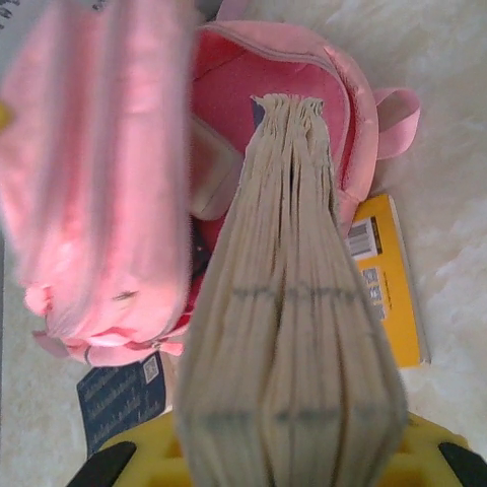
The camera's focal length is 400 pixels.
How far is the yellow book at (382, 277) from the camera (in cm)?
33.1
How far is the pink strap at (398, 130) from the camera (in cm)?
33.8
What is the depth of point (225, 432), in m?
0.054
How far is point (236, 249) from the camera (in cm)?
6.6
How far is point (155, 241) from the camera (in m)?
0.249
